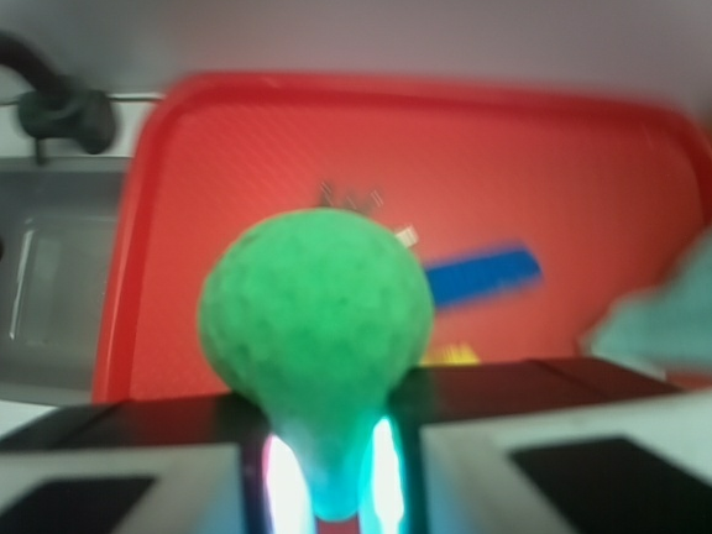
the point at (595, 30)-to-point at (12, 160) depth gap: 63 millimetres
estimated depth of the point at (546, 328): 252 millimetres
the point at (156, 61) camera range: 269 millimetres
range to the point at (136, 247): 255 millimetres
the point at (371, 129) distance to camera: 279 millimetres
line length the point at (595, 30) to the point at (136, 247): 305 millimetres
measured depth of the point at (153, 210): 266 millimetres
